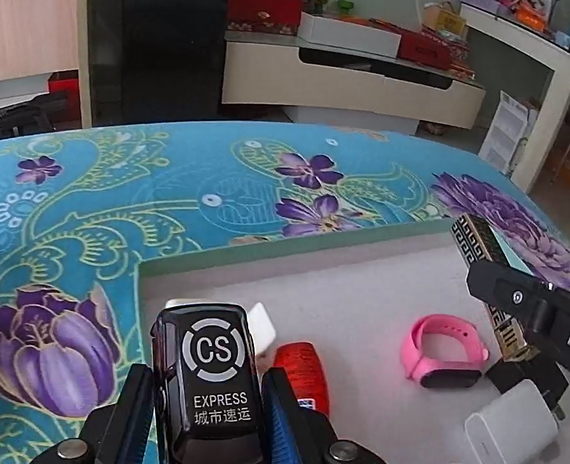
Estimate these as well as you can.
How far off is the black toy car at column 206, row 417 from whoever took this picture?
=> 0.091 meters.
How far off is the white charger plug at column 508, row 426 from whoever took this picture?
=> 0.166 meters.
How far off is the shallow white tray at column 324, row 271 from whoever took this picture?
=> 0.268 meters.
How far off is the pink watch at column 444, row 350 from whoever took this picture?
=> 0.235 meters.
How far off is the surface at column 518, row 355 from whoever took this picture?
=> 0.153 meters.
How far off is the tabletop at column 82, row 207 from whoever took this picture?
=> 0.267 meters.
How far is the red cylinder at column 304, row 375 from me, looking through this camera?
=> 0.178 meters.
How far off is the surface at column 377, row 74 from the shallow white tray at column 324, row 271?
=> 1.392 meters.
